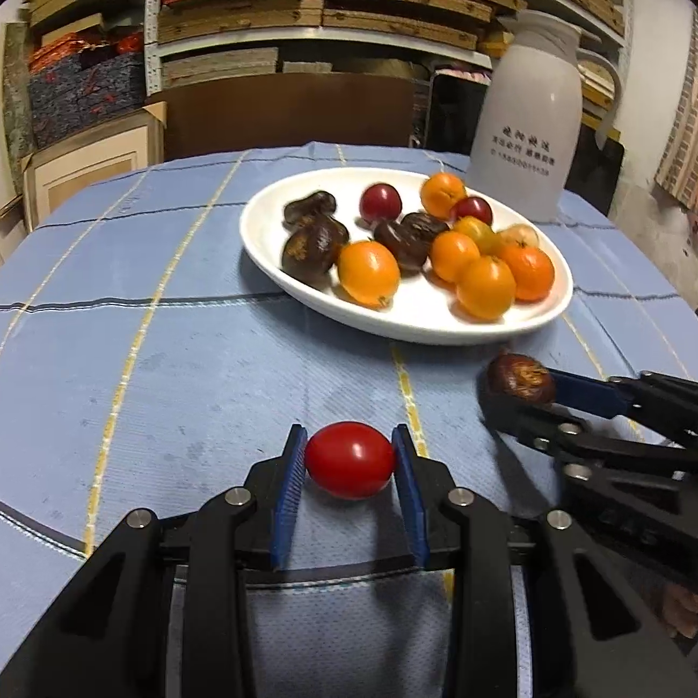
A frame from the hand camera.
nearer to lens (the red cherry tomato / the blue checked cloth)	red cherry tomato
the red cherry tomato width, estimated (cm)	3.1
depth to the white thermos jug (cm)	27.0
